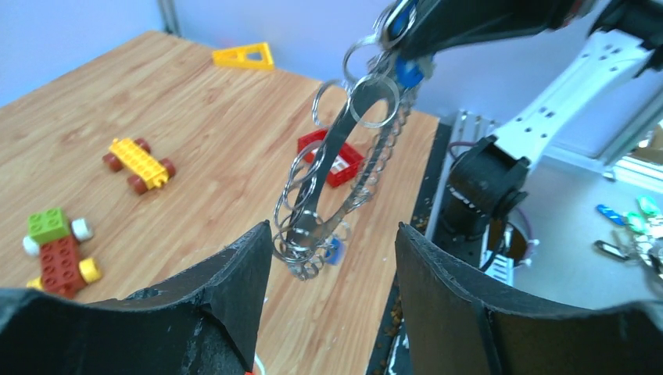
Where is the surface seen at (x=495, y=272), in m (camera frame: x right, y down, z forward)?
(0.217, 0.113, 0.464)

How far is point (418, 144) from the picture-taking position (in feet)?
2.060

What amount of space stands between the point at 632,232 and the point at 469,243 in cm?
29.2

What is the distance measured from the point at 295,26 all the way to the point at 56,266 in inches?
23.99

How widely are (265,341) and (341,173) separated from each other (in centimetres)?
25.7

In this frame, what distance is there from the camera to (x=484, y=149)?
41.4 centimetres

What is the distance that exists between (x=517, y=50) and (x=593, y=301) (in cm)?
42.9

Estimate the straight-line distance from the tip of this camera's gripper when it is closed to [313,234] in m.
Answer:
0.025

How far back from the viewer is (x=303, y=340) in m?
0.379

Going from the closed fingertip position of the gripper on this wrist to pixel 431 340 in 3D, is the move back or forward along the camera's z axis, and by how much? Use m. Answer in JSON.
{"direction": "back", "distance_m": 0.056}

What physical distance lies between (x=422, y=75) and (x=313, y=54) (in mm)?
664

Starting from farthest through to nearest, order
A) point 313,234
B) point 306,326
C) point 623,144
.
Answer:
1. point 623,144
2. point 306,326
3. point 313,234

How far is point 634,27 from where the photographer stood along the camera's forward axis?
392 millimetres

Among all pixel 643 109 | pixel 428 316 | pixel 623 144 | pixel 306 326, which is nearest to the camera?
pixel 428 316

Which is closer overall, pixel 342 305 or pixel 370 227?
pixel 342 305

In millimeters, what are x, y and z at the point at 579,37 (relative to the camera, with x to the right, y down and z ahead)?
(402, -253, 554)

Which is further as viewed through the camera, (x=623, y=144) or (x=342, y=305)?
(x=623, y=144)

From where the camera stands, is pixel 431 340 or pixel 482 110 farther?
pixel 482 110

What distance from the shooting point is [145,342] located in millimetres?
50

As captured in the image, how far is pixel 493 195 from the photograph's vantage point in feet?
1.288

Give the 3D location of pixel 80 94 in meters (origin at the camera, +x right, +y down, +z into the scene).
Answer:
(-0.467, -0.174, 0.608)

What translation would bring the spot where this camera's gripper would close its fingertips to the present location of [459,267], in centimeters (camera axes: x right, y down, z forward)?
(3.6, 0.4, -5.4)

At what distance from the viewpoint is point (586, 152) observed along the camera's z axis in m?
0.662

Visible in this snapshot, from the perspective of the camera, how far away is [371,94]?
0.470ft

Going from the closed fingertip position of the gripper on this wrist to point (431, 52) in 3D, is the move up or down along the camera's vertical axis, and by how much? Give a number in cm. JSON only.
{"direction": "up", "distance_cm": 7.5}

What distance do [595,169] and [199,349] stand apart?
78.0cm

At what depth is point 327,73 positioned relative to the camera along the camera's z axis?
77.8 cm
